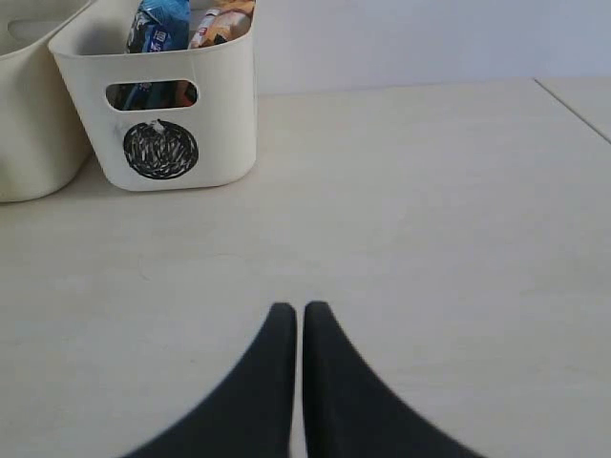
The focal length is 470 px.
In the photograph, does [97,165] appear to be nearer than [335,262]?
No

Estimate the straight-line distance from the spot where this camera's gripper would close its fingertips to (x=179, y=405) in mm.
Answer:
205

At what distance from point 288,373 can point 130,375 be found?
0.261m

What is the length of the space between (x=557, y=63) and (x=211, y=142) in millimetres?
506

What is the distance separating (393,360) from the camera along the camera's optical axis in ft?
1.010

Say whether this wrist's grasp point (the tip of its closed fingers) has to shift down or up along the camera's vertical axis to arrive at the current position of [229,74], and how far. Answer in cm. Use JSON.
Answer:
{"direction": "up", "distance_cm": 14.7}

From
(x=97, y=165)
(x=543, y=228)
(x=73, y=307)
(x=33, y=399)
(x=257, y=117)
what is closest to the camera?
(x=33, y=399)

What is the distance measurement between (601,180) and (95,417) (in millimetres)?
476

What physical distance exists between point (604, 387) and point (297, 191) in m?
0.292

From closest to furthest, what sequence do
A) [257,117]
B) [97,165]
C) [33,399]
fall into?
[33,399] < [97,165] < [257,117]

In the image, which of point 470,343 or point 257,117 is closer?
point 470,343

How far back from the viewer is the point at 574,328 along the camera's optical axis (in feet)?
1.058

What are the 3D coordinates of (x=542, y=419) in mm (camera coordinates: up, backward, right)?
(-121, -272, 137)

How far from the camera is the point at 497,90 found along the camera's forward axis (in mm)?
646

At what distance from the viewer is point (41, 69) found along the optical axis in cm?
42.4

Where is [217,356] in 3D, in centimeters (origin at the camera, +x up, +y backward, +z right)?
(-9.9, -31.6, -5.8)

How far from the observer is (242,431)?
6.4cm

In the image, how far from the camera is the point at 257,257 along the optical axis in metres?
0.394

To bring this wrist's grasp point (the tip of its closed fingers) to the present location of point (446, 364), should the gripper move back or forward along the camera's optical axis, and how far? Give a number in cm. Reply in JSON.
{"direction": "forward", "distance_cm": 18.4}

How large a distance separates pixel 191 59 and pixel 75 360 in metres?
0.241

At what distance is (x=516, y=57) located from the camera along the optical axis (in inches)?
25.51

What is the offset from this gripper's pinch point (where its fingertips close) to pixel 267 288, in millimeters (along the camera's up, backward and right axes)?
(-30, -244, -28)

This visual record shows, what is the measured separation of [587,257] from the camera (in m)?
0.377

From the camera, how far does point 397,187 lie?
18.42 inches

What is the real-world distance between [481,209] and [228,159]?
24.4 cm

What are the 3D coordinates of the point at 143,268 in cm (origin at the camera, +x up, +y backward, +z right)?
(-4.9, -38.9, -13.2)
